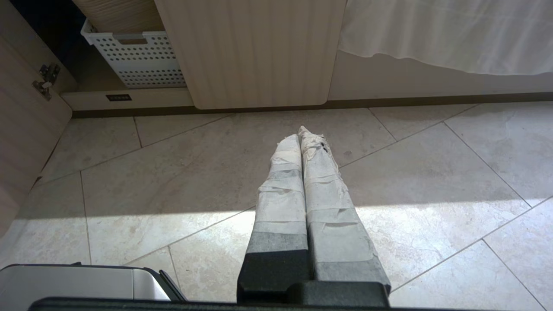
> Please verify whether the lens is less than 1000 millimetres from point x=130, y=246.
Yes.
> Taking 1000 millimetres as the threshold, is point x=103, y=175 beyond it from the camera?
No.
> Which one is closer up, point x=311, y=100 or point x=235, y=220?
point x=235, y=220
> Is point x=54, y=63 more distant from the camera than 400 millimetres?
Yes.
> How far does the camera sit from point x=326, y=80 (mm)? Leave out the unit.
775
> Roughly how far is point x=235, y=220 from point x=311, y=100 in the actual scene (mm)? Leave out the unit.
418
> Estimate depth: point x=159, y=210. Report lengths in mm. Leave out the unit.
744
